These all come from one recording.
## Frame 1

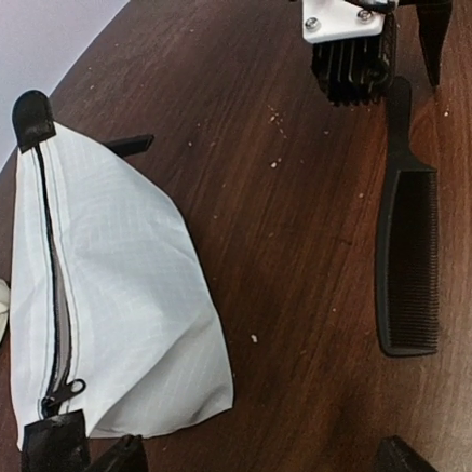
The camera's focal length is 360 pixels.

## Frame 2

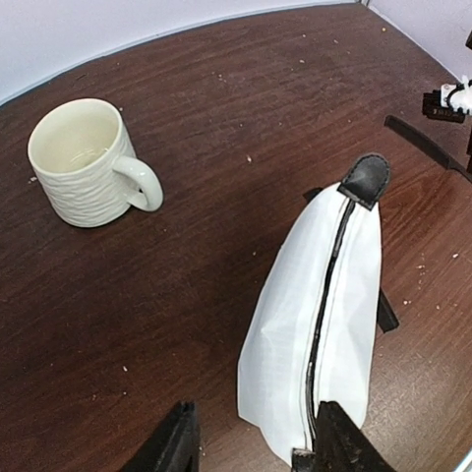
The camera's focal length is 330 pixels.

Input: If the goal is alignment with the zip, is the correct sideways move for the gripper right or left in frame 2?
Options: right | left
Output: right
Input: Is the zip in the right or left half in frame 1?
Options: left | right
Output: left
